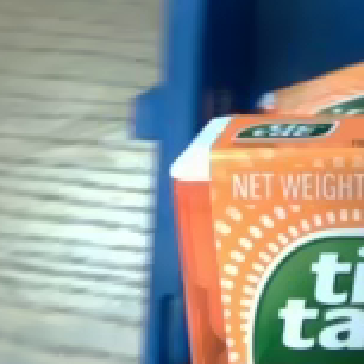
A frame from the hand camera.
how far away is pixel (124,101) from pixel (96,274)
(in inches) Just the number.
2.0
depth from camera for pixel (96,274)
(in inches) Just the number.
9.4
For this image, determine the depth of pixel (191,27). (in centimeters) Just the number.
14.8
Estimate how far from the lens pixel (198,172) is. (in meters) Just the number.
0.075
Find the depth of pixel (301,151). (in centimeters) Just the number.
7.2
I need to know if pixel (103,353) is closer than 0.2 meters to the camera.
No
